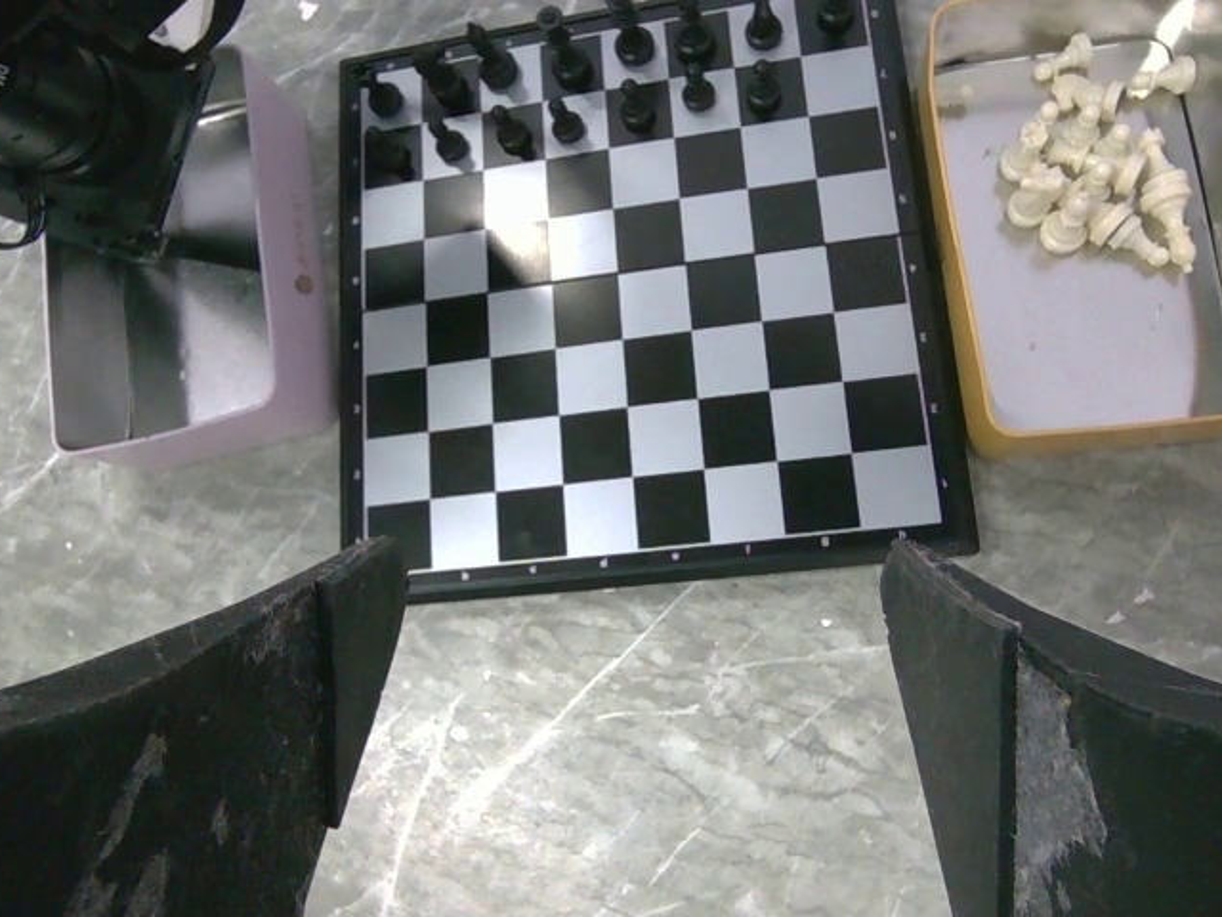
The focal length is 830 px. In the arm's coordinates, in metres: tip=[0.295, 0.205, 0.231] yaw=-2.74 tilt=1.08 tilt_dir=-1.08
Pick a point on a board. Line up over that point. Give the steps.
Board: at (650, 405)
Spot straight below the gripper: (740, 598)
Offset right in the picture ≈ -0.037 m
Offset up in the picture ≈ 0.083 m
Picture right, in the arm's axes = (cos(yaw), sin(yaw)) = (cos(-2.74), sin(-2.74)) = (-0.920, -0.391)
Picture up, in the arm's axes = (-sin(yaw), cos(yaw)) = (0.391, -0.920)
Move = offset right × picture right + offset up × picture up = -0.037 × (-0.920, -0.391) + 0.083 × (0.391, -0.920) = (0.066, -0.062) m
Goal = tip + move = (0.295, 0.205) + (0.066, -0.062) = (0.361, 0.143) m
Length of the move = √(0.066² + (-0.062)²) = 0.091 m
Lined up before moving (within 0.02 m)? 0.091 ≥ 0.02, so no
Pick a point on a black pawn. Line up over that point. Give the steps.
Black pawn: at (566, 123)
Spot straight below the gripper: (740, 598)
Offset right in the picture ≈ -0.078 m
Offset up in the picture ≈ 0.222 m
Picture right, in the arm's axes = (cos(yaw), sin(yaw)) = (cos(-2.74), sin(-2.74)) = (-0.920, -0.391)
Picture up, in the arm's axes = (-sin(yaw), cos(yaw)) = (0.391, -0.920)
Move = offset right × picture right + offset up × picture up = -0.078 × (-0.920, -0.391) + 0.222 × (0.391, -0.920) = (0.159, -0.174) m
Goal = tip + move = (0.295, 0.205) + (0.159, -0.174) = (0.454, 0.031) m
Length of the move = √(0.159² + (-0.174)²) = 0.236 m
Lined up before moving (within 0.02 m)? 0.236 ≥ 0.02, so no
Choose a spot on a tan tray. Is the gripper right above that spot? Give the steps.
Tan tray: at (1116, 352)
Spot straight below the gripper: (740, 598)
Offset right in the picture ≈ 0.165 m
Offset up in the picture ≈ 0.104 m
Picture right, in the arm's axes = (cos(yaw), sin(yaw)) = (cos(-2.74), sin(-2.74)) = (-0.920, -0.391)
Picture up, in the arm's axes = (-sin(yaw), cos(yaw)) = (0.391, -0.920)
Move = offset right × picture right + offset up × picture up = 0.165 × (-0.920, -0.391) + 0.104 × (0.391, -0.920) = (-0.111, -0.160) m
Goal = tip + move = (0.295, 0.205) + (-0.111, -0.160) = (0.184, 0.045) m
Length of the move = √((-0.111)² + (-0.160)²) = 0.195 m
Lined up (within 0.02 m)? 0.195 ≥ 0.02, so no
